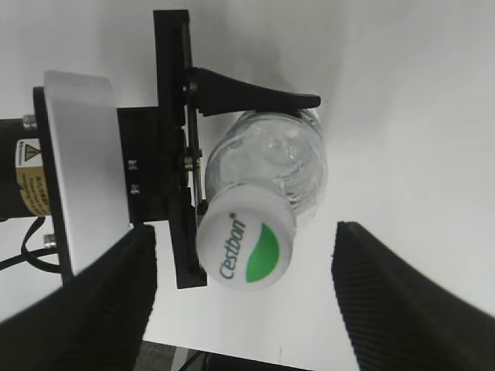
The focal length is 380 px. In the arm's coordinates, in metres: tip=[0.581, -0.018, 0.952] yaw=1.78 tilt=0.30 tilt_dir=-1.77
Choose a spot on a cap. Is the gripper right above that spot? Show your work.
Cap: at (245, 246)
Where the gripper would land: (248, 246)
Offset right in the picture ≈ -0.001 m
Offset up in the picture ≈ -0.001 m
Picture right, in the arm's axes = (cos(yaw), sin(yaw)) = (cos(1.78), sin(1.78)) = (-0.208, 0.978)
Picture up, in the arm's axes = (-sin(yaw), cos(yaw)) = (-0.978, -0.208)
Move = offset right * picture right + offset up * picture up = -0.001 * (-0.208, 0.978) + (-0.001) * (-0.978, -0.208) = (0.001, -0.001) m
Goal = tip + move = (0.581, -0.018) + (0.001, -0.001) = (0.582, -0.019) m
Length of the move = sqrt(0.001^2 + (-0.001)^2) = 0.001 m
Lined up (within 0.02 m)? 0.001 < 0.02, so yes
